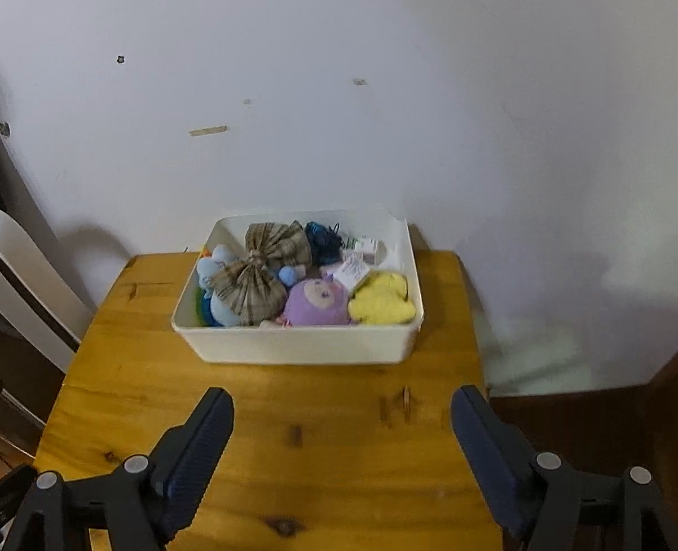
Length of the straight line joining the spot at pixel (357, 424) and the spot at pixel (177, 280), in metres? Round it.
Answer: 0.41 metres
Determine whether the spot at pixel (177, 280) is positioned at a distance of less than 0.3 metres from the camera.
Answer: nope
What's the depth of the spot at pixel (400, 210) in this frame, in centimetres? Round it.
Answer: 54 centimetres
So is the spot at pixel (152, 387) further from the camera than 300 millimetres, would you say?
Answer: yep
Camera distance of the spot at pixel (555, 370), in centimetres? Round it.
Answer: 82 centimetres
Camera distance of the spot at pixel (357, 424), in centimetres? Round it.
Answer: 38 centimetres
